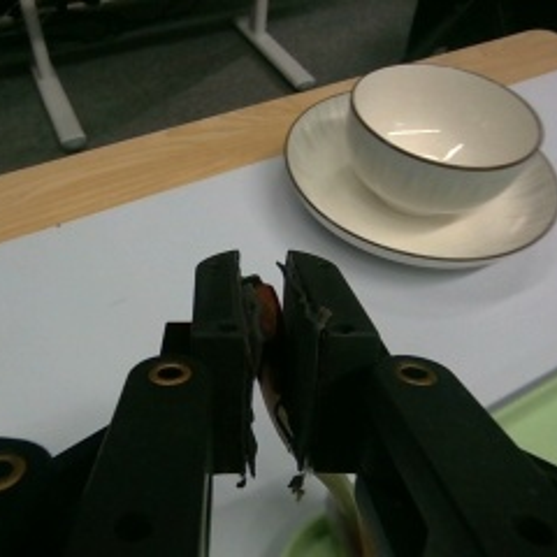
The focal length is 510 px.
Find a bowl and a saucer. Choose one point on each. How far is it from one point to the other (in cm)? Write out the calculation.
Bowl: pixel (442, 131), depth ~ 34.9 cm
Saucer: pixel (456, 240), depth ~ 32.8 cm
Difference in the image plane ~ 7.8 cm
Depth difference = 34.9 - 32.8 = 2.1 cm
Straight-line distance = sqrt(difference in the image plane**2 + depth difference**2) = sqrt(7.8**2 + 2.1**2) = 8.1 cm
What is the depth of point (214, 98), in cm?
156.0
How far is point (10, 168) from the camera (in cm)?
134.9
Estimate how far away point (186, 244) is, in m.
0.334
